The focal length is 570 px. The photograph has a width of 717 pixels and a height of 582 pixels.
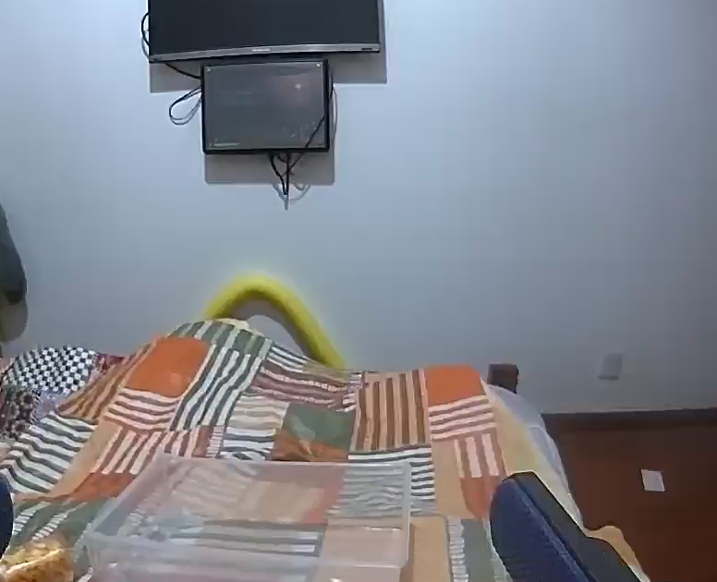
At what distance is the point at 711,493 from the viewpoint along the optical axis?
5.016 ft

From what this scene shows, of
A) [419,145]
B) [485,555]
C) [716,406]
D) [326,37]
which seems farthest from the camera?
[716,406]

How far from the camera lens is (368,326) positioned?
6.166 ft

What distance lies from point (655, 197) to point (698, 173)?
0.728 feet

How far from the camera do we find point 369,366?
1.91 m

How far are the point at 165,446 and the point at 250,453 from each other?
13.5cm

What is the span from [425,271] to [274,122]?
2.179ft

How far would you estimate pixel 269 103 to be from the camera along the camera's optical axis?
5.377ft

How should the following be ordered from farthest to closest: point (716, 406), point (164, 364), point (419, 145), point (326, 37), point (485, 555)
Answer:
point (716, 406) > point (419, 145) > point (326, 37) > point (164, 364) > point (485, 555)

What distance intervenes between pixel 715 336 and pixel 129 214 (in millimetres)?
2213

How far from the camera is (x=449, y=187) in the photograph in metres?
1.78

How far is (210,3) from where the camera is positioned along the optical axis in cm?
156.4

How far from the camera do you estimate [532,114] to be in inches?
68.31

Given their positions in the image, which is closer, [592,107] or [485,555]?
[485,555]

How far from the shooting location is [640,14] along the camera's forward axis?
1656 millimetres

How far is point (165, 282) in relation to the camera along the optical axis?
1825mm

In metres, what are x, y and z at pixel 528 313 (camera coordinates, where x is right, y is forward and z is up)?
(0.584, 1.886, -0.071)

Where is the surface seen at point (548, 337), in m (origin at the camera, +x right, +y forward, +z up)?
(0.666, 1.909, -0.153)

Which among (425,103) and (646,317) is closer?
(425,103)

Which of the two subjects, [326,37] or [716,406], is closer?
[326,37]

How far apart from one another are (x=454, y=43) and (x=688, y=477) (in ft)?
5.25

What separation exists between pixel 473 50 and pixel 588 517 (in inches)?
56.28

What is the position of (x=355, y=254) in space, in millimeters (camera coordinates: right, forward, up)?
(-9, 1825, 116)
